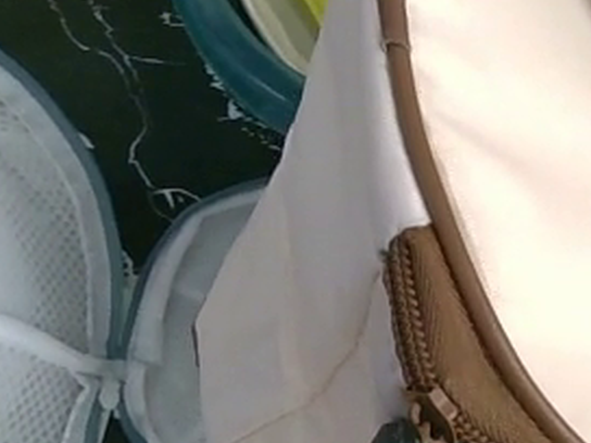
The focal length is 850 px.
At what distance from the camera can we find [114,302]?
35.3 cm

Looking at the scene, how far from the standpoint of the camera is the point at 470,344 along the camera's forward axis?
132 mm

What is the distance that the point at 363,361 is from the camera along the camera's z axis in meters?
0.149

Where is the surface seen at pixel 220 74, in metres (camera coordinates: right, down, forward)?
(-0.027, -0.054, 0.337)

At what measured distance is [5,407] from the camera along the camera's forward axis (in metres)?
0.316

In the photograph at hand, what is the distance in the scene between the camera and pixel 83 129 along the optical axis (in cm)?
38.8

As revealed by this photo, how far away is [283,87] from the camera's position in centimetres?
32.5

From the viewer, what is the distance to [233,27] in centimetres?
32.9

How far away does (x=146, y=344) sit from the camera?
1.161 feet

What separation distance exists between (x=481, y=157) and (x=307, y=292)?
0.157 feet

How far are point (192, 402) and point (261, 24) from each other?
17.1cm

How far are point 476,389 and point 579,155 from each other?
5.0 cm

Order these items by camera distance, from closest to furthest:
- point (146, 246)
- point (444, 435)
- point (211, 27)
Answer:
1. point (444, 435)
2. point (211, 27)
3. point (146, 246)

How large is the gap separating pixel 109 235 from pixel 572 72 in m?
0.238

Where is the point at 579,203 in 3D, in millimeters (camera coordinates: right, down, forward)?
(51, -4, 150)

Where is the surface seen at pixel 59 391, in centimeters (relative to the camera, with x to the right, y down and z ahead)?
(-8.8, 6.5, 33.1)

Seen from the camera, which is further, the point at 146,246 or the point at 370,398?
the point at 146,246

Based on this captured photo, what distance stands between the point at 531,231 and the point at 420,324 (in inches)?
1.12

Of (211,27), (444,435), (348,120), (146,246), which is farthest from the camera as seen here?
(146,246)

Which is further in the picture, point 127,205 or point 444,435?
point 127,205

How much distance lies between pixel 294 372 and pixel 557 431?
6.7 centimetres

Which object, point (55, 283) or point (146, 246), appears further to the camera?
point (146, 246)

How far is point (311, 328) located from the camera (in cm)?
17.1
